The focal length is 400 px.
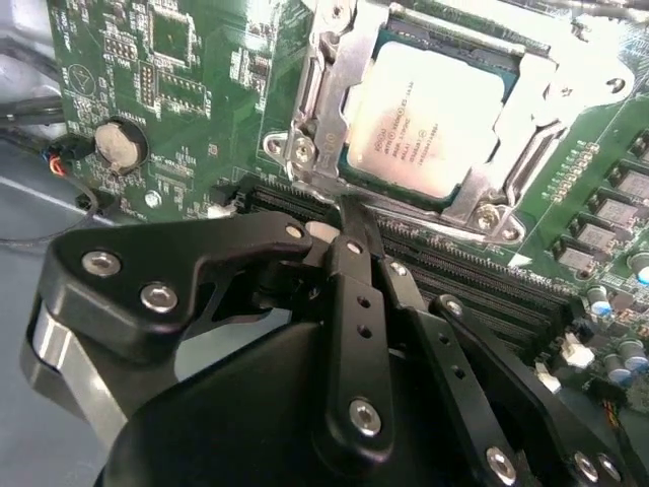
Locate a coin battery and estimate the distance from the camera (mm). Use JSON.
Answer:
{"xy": [121, 145], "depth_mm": 169}

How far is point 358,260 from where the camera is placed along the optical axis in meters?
0.120

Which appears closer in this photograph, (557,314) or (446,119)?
(446,119)

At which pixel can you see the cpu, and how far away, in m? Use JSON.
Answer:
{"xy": [437, 122], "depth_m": 0.127}

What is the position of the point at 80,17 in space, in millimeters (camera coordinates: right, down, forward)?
(-91, -83, 149)

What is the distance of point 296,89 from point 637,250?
0.133 meters

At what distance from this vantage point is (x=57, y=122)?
7.59 inches

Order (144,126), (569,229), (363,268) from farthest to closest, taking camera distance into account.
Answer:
(144,126)
(569,229)
(363,268)

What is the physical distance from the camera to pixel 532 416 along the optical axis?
93 mm

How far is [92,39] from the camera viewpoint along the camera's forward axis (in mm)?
152

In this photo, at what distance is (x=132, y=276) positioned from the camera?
7.3cm

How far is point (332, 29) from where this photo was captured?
0.402ft

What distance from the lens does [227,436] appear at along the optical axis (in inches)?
2.35

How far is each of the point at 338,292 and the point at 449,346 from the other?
0.096 feet

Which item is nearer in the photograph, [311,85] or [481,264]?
[311,85]

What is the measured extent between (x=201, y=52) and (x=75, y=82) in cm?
6.3

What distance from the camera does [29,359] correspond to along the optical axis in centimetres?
7.8

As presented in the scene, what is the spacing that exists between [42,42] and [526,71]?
0.650ft

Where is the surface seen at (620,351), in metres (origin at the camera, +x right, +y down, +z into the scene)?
(0.122, 0.046, 0.164)
